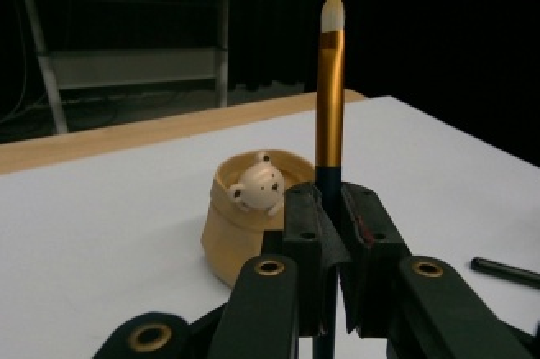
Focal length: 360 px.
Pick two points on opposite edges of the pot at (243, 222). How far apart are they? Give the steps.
Real span ≈ 10.0 cm
Opposite edges: (209, 264), (280, 149)
Span in the image = √((280 − 209)² + (264 − 149)²) = 135 px
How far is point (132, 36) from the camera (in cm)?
156.4
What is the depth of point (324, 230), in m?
0.088
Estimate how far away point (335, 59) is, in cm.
11.0
